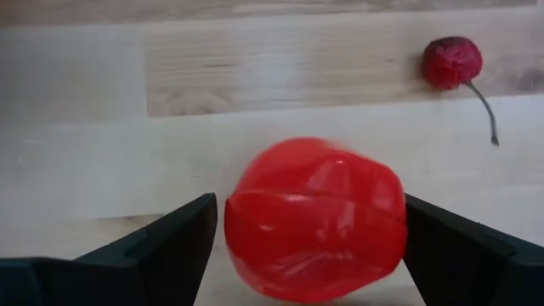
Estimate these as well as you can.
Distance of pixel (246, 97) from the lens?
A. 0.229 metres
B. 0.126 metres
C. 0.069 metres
B. 0.126 metres
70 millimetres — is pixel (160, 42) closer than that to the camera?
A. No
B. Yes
A. No
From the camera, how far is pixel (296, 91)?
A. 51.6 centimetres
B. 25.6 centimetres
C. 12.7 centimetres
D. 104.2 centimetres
C. 12.7 centimetres
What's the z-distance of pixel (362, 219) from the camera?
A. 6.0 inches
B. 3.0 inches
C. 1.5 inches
B. 3.0 inches
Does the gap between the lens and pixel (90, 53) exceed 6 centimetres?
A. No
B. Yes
B. Yes
